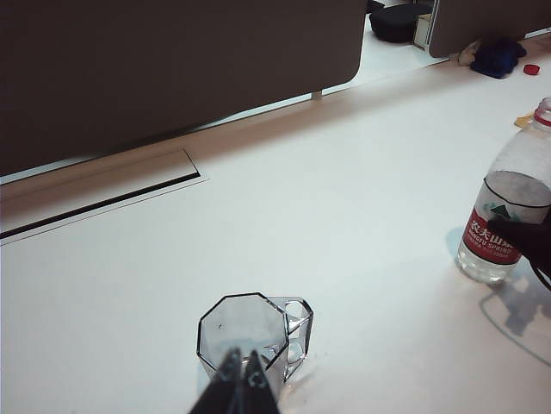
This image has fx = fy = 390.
Question: Is pixel x=455, y=100 at less than 500 millimetres from the camera? Answer in JSON.
Answer: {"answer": false}

Question: How far off is pixel x=179, y=124 from whoever took this picture in millimeters? Answer in JSON.
Answer: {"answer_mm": 731}

Question: Distance of pixel x=522, y=349 from the lens in millimeters? Answer in JSON.
Answer: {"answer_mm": 426}

Question: distance from camera to pixel x=3, y=233 in millimeters? Answer in JSON.
Answer: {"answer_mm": 579}

Question: Where along the depth axis is pixel x=83, y=333, counting from the camera in millimeters? Answer in JSON.
Answer: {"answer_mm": 455}

